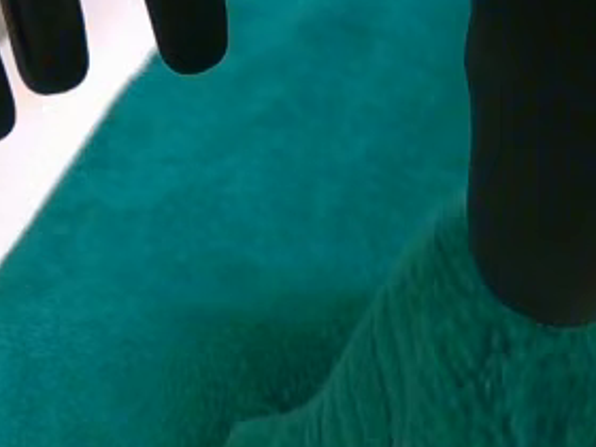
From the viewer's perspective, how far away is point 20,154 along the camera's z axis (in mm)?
534

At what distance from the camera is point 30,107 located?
1.874ft

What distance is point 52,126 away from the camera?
536 millimetres

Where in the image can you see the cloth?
(184, 377)

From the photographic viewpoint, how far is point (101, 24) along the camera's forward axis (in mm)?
600
